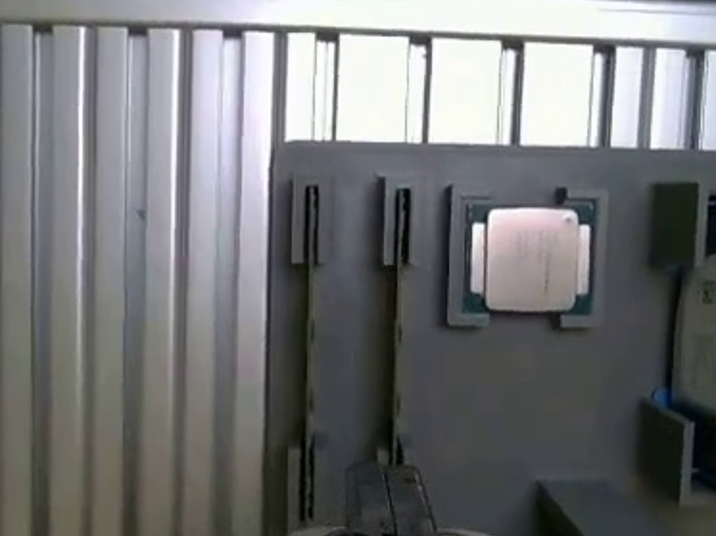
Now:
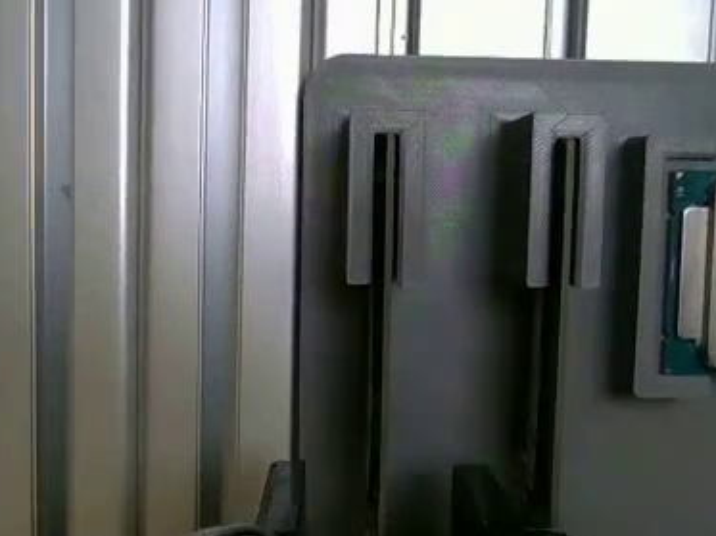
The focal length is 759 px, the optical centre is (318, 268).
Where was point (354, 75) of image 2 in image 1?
[298, 152]
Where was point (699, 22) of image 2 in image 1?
[491, 120]
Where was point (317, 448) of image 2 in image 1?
[280, 356]
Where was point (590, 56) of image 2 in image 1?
[430, 140]
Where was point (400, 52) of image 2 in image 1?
[327, 138]
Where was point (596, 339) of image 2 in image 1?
[432, 295]
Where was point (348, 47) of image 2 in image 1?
[297, 135]
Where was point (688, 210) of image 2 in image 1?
[474, 225]
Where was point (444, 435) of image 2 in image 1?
[349, 348]
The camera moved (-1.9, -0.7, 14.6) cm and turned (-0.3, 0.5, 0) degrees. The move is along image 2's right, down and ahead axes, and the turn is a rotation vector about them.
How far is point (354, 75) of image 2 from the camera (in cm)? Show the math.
Match in image 1: (298, 152)
Lens distortion: small
Corrected for the turn = (298, 152) rotated by (0.3, -0.5, 0) degrees = (291, 148)
Parallax in y = 148 - 75 = 73 px
Pixels from centre = 148 - 268 = -120 px
Depth = (focal length × move down - pixels from centre × move ahead) / parallax = (759 × (-0.7) - (-120) × 14.6) / 73 = (-531.3 - (-1752)) / 73 = 1220.7 / 73 = 16.7 cm
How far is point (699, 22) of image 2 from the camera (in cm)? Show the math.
Match in image 1: (491, 120)
Lens distortion: small
Corrected for the turn = (491, 120) rotated by (0.3, -0.5, 0) degrees = (484, 116)
Parallax in x = 484 - 699 = -215 px
Pixels from centre = 484 - 318 = 166 px
Depth = (focal length × move right - pixels from centre × move ahead) / parallax = (759 × (-1.9) - 166 × 14.6) / (-215) = (-1442.1 - 2423.6) / (-215) = -3865.7 / (-215) = 18.0 cm
